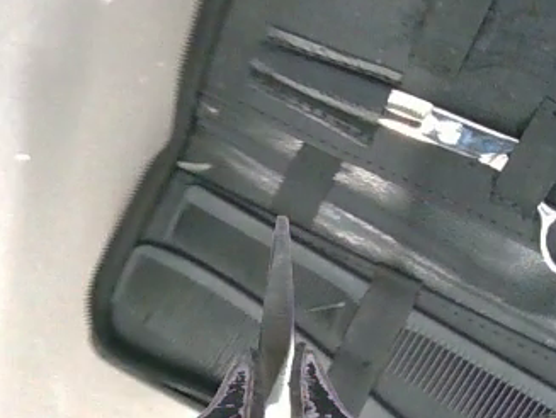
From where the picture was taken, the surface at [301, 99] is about 26.1cm away.
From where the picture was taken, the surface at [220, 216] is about 27.8cm away.
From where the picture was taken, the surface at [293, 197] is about 27.2cm away.
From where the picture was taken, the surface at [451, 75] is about 24.1cm away.
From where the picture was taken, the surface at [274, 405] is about 10.6cm away.
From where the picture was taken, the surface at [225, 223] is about 27.8cm away.
